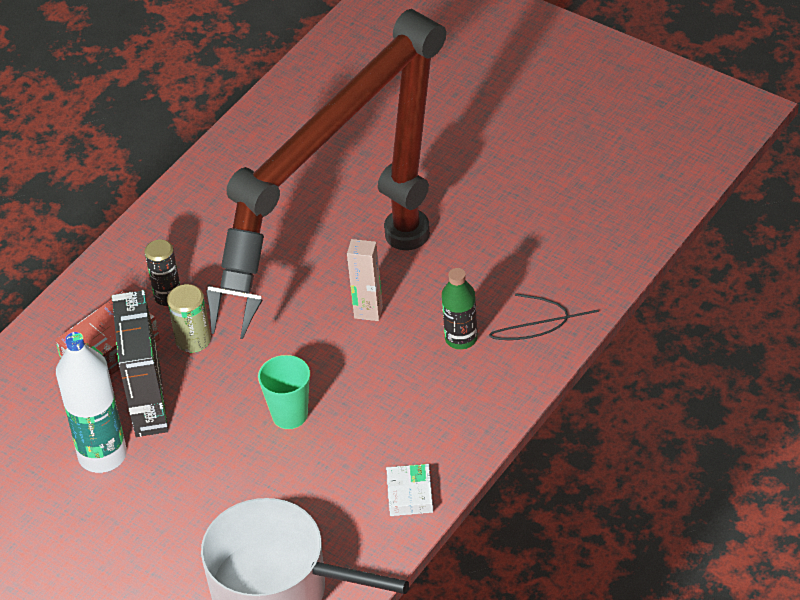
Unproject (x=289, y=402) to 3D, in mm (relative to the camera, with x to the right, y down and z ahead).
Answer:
(-194, 180, 4337)

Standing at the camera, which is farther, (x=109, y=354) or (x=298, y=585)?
(x=109, y=354)

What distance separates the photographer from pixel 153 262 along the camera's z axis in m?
4.53

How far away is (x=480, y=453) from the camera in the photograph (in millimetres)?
4344

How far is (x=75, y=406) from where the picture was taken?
423.6cm

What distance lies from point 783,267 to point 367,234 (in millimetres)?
1392

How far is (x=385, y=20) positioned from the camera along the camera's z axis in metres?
5.12

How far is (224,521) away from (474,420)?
513 mm

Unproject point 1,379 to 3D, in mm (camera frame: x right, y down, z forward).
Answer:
(-731, 146, 4529)

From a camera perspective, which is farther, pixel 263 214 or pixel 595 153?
pixel 595 153

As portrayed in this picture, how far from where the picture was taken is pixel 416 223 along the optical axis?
466.1 centimetres

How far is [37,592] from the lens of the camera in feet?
13.79

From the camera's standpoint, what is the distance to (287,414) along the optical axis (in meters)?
4.37

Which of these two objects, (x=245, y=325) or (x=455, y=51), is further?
(x=455, y=51)

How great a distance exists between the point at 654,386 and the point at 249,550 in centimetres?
154.7

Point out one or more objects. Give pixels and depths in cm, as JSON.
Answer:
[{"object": "can", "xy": [189, 318], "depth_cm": 446.8}]

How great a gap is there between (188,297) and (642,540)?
1288mm

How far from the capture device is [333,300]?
4607mm
